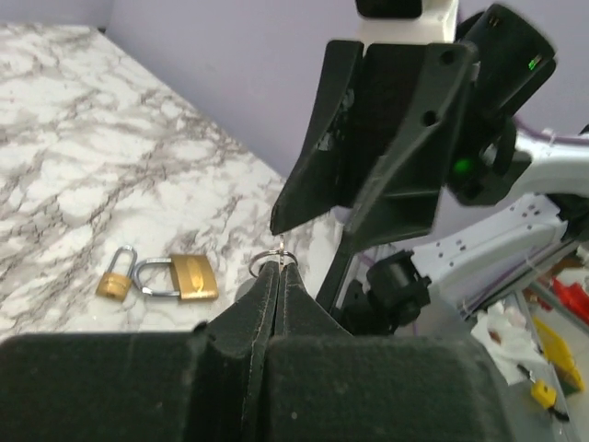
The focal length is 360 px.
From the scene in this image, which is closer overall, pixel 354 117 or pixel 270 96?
pixel 354 117

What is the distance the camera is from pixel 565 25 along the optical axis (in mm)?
560

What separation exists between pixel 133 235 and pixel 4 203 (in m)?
0.138

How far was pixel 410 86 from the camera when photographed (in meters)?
0.194

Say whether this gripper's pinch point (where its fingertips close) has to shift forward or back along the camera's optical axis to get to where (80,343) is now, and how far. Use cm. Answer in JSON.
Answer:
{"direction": "back", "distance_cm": 11.6}

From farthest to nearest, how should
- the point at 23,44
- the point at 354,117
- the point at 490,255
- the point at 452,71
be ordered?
the point at 23,44, the point at 490,255, the point at 354,117, the point at 452,71

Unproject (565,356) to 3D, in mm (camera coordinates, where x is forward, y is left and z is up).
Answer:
(2579, -1943, -950)

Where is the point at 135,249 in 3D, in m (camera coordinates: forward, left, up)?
(0.450, 0.202, -0.030)

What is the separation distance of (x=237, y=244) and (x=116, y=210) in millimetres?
178

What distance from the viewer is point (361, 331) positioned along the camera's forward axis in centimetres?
54.2

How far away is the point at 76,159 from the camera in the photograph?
19.47 inches

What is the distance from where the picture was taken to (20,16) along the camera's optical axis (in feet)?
2.098

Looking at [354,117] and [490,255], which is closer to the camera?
[354,117]

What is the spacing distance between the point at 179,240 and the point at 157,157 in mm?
178

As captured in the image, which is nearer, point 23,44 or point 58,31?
point 23,44

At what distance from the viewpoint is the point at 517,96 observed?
0.256 meters

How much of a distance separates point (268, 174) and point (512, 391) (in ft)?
2.155

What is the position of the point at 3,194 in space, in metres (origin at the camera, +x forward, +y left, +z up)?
(0.400, 0.330, 0.034)

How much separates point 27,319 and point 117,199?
0.199 m

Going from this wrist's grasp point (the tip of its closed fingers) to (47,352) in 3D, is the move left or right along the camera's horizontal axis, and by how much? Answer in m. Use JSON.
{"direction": "left", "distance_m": 0.017}

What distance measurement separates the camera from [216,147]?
0.720 metres

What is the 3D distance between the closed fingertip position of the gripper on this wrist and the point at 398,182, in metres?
0.078

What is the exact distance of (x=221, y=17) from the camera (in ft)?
2.384

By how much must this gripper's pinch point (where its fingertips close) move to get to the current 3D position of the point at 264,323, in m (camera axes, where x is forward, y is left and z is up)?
(-0.064, 0.001, -0.004)

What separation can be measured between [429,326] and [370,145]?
1.919 feet

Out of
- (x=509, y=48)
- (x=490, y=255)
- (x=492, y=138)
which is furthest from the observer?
(x=490, y=255)

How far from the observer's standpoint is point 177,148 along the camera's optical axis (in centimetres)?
64.1
